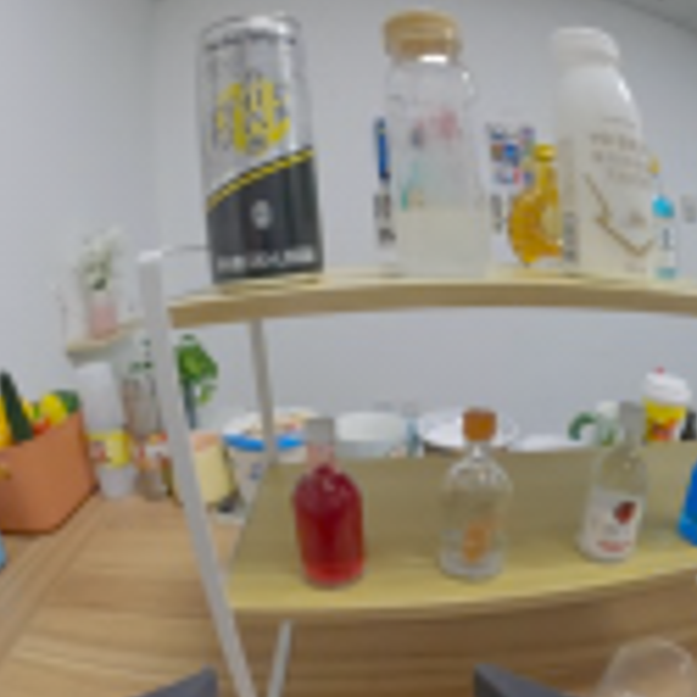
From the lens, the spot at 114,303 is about 136.6 cm away.
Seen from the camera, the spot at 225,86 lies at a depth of 19.6 cm.
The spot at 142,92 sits 175.7 cm from the camera.
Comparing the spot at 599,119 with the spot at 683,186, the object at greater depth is the spot at 683,186.
